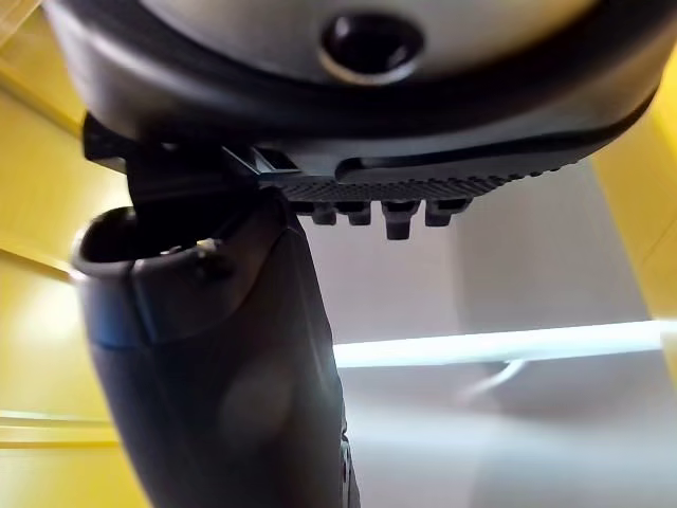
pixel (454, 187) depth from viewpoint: 0.08 metres
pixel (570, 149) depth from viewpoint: 0.06 metres
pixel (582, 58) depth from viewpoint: 0.05 metres
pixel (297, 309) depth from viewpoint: 0.07 metres
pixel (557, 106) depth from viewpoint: 0.05 metres
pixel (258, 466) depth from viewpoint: 0.07 metres
